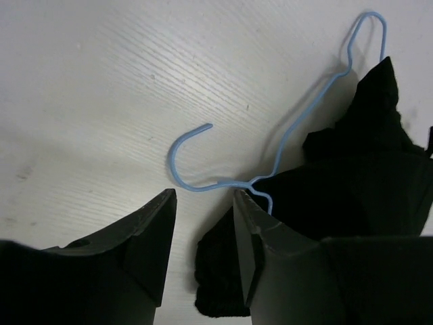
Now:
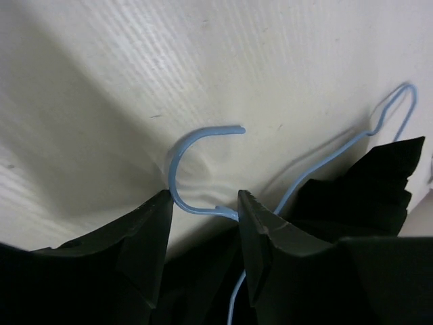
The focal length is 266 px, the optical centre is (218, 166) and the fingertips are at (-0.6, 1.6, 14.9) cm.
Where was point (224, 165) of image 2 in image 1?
[216, 151]
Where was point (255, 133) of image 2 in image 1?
[228, 120]
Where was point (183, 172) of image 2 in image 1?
[184, 166]
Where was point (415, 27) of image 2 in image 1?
out of view
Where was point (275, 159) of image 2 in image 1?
[257, 131]
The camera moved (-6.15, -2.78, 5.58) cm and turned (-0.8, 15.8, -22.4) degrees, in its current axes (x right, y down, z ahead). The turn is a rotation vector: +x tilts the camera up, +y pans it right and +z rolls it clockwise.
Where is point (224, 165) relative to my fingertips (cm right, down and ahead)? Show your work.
In image 1: (216, 151)
Lens distortion: small
Corrected for the turn = (216, 151) rotated by (0.8, -15.8, 22.4) degrees = (149, 132)
Disparity in x = 149 − 224 = -75 px
Pixels from centre = 149 − 218 = -69 px
Depth = (focal length × move right − pixels from centre × move ahead) / disparity = (266 × (-6.15) − (-69) × 5.58) / (-75) = (-1635.9 − (-385.02)) / (-75) = -1250.88 / (-75) = 16.7 cm
Right of the camera = (x − centre x) × depth / focal length = (224 − 218) × 16.7 / 266 = 0.4 cm
Down from the camera = (y − centre y) × depth / focal length = (165 − 166) × 16.7 / 266 = -0.1 cm
From the fingertips = (right, down, depth) − fingertips = (0.4, -0.1, 16.7) − (-0.6, 1.6, 14.9) = (1.0, -1.7, 1.8) cm
Would closing now pinch that exact spot? no
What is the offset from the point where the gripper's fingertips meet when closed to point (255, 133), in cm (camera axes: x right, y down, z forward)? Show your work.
In image 1: (228, 120)
Lens distortion: small
Corrected for the turn = (228, 120) rotated by (0.8, -15.8, 22.4) degrees = (173, 108)
Disparity in x = 173 − 255 = -82 px
Pixels from centre = 173 − 218 = -45 px
Depth = (focal length × move right − pixels from centre × move ahead) / disparity = (266 × (-6.15) − (-45) × 5.58) / (-82) = (-1635.9 − (-251.1)) / (-82) = -1384.8 / (-82) = 16.9 cm
Right of the camera = (x − centre x) × depth / focal length = (255 − 218) × 16.9 / 266 = 2.4 cm
Down from the camera = (y − centre y) × depth / focal length = (133 − 166) × 16.9 / 266 = -2.1 cm
From the fingertips = (right, down, depth) − fingertips = (2.4, -2.1, 16.9) − (-0.6, 1.6, 14.9) = (3.0, -3.7, 2.0) cm
Would closing now pinch that exact spot? no
